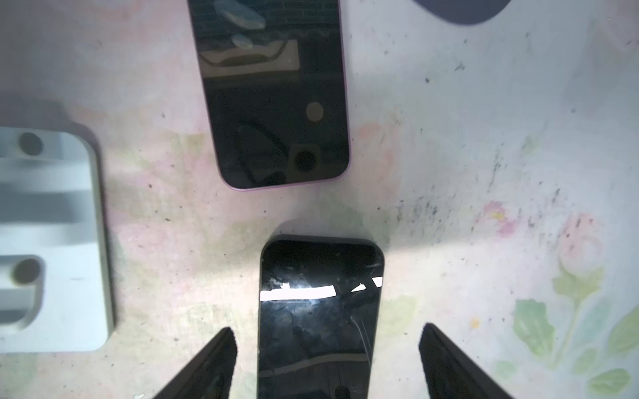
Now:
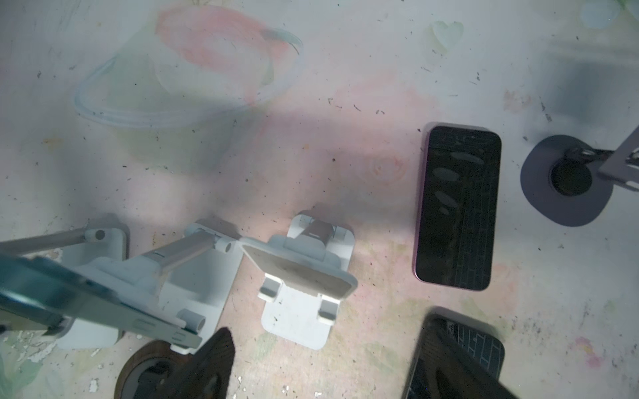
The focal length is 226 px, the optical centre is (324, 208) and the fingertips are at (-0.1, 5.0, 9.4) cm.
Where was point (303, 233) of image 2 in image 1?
out of view
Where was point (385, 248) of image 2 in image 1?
[165, 150]
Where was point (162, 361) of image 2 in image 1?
out of view
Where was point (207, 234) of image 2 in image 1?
out of view
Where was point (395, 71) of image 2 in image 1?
out of view
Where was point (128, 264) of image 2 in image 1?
out of view
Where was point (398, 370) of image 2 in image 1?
[246, 328]
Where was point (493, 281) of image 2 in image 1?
[360, 156]
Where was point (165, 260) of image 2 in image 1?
out of view
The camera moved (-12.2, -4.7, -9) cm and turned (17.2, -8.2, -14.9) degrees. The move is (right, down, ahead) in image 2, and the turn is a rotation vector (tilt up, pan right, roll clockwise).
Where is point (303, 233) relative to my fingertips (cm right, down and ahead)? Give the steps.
Match in image 1: out of view, so can't triangulate
Depth ≈ 16.0 cm
Right of the camera ≈ -1.6 cm
Down from the camera ≈ 1.6 cm
Offset = (right, down, depth) - fingertips = (-1.6, 1.6, 16.0) - (-0.1, 5.0, 9.4) = (-1.5, -3.4, 6.6) cm
Between the fingers? no
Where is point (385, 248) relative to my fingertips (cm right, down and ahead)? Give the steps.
Match in image 1: (165, 150)
Lens distortion: small
With the camera's turn undone = (165, 150) rotated by (-17.2, 8.2, 14.9) degrees = (224, 190)
Shift in x = 224 - 385 = -161 px
Pixels from centre = 224 - 324 = -100 px
Depth = (focal length · move right - pixels from centre · move ahead) / shift = (226 · (-12.2) - (-100) · (-9)) / (-161) = (-2757.2 - 900) / (-161) = -3657.2 / (-161) = 22.7 cm
Right of the camera ≈ 6.0 cm
Down from the camera ≈ 3.7 cm
Offset = (right, down, depth) - fingertips = (6.0, 3.7, 22.7) - (-0.1, 5.0, 9.4) = (6.1, -1.3, 13.3) cm
Between the fingers? no
